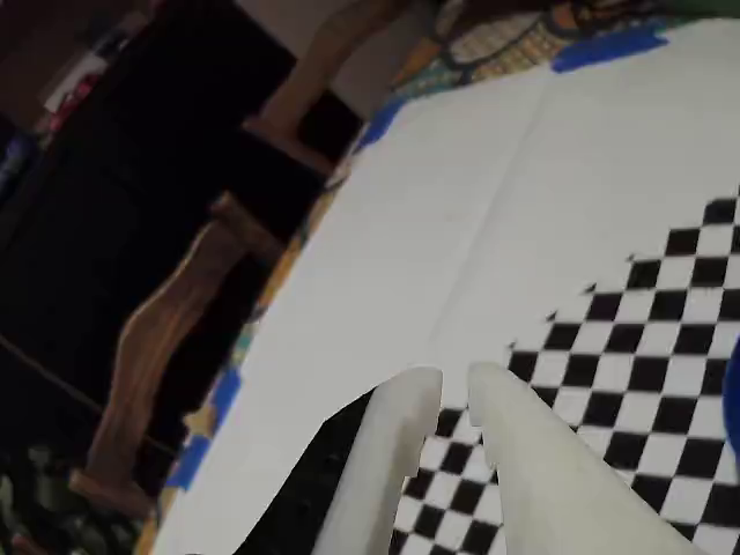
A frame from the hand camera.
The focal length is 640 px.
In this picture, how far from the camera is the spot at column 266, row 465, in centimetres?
roughly 45.6 centimetres
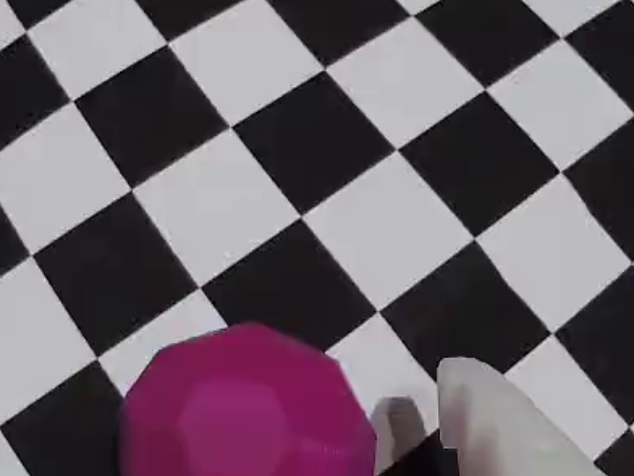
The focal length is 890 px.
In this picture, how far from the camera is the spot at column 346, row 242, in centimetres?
roughly 14.4 centimetres
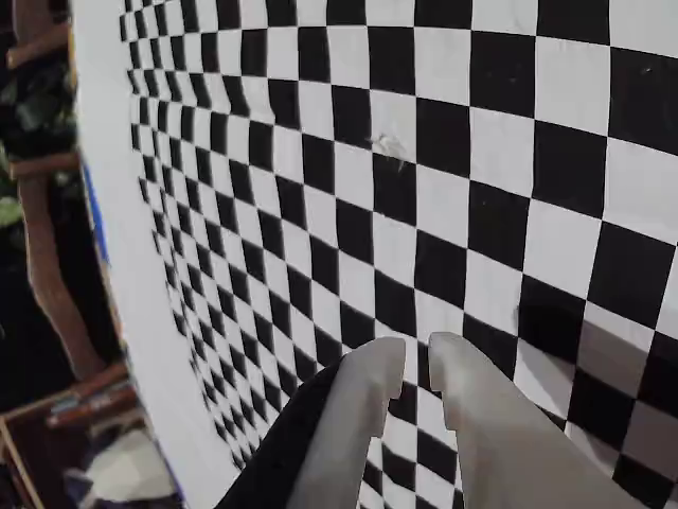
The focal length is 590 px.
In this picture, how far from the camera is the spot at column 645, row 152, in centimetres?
roughly 11.1 centimetres
